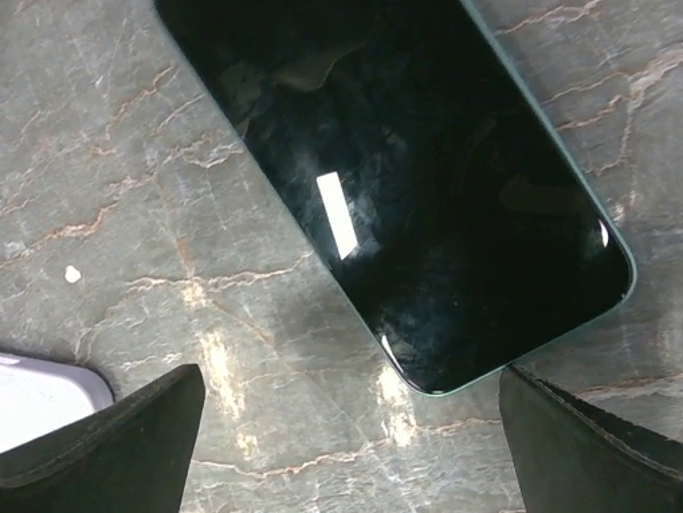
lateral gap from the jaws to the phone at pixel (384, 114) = 1 cm right
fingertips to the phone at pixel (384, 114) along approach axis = 5 cm
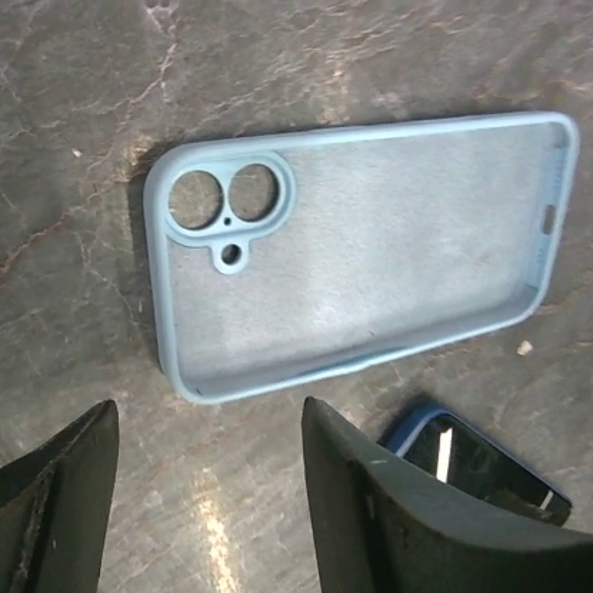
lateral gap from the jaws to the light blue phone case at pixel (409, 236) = 7 cm right
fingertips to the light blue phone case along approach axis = 7 cm
